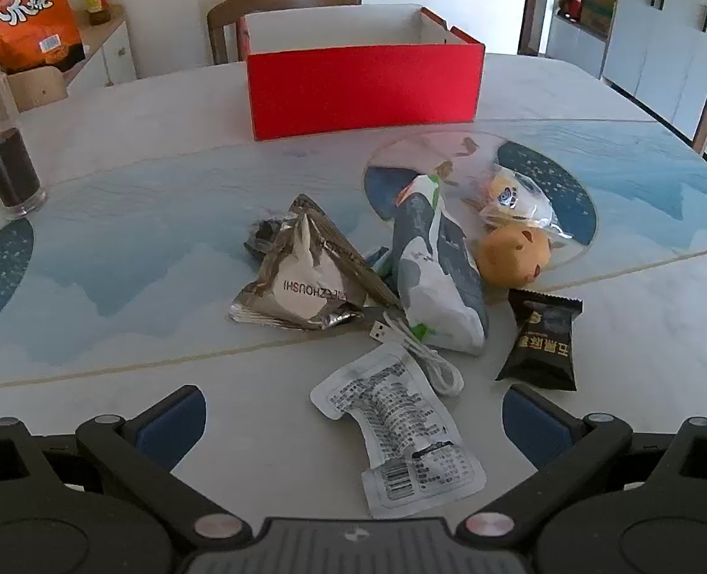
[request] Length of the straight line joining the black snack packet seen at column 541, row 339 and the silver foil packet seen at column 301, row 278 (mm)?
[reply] 162
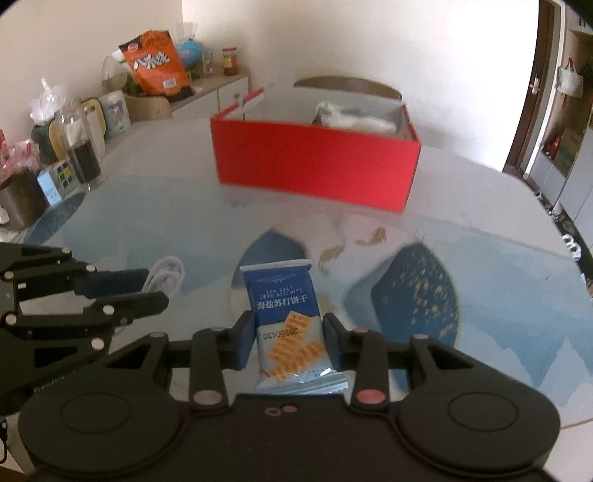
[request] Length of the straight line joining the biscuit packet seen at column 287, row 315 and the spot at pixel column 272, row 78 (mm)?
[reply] 1246
